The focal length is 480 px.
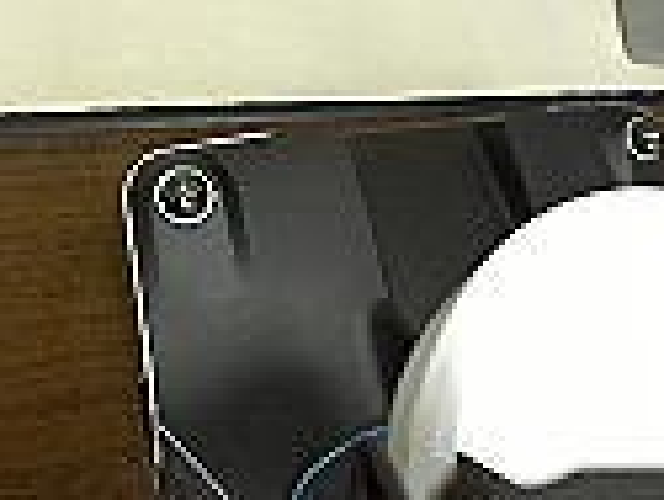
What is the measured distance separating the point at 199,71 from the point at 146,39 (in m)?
0.092

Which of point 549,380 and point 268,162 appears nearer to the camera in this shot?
point 549,380

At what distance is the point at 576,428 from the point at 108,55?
78.9cm

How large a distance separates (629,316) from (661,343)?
0.046ft

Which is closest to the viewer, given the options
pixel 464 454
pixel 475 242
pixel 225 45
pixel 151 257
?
pixel 464 454

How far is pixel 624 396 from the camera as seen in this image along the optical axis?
0.505 feet

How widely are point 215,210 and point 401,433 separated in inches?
13.80

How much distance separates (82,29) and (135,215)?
18.25 inches

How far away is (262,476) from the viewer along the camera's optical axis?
15.69 inches

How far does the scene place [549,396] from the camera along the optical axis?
0.491ft

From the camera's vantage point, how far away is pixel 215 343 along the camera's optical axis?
42.1 centimetres

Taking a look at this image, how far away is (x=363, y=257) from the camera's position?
47.4 centimetres

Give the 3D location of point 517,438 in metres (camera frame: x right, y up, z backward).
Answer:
(0.055, -0.056, -0.146)

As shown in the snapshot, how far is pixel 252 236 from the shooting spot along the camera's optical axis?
0.455m

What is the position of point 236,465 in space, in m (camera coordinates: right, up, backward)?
(-0.080, -0.179, -0.397)

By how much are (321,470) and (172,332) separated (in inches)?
6.85

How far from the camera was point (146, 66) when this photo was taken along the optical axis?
0.736 m

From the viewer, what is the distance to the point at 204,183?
0.445m

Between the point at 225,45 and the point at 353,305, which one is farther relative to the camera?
the point at 225,45

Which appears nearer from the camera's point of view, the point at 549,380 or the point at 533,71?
the point at 549,380

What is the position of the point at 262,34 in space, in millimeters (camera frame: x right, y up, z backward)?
(-116, 359, -799)

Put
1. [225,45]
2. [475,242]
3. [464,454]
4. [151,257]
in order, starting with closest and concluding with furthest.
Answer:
[464,454]
[151,257]
[475,242]
[225,45]

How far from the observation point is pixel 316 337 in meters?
0.441
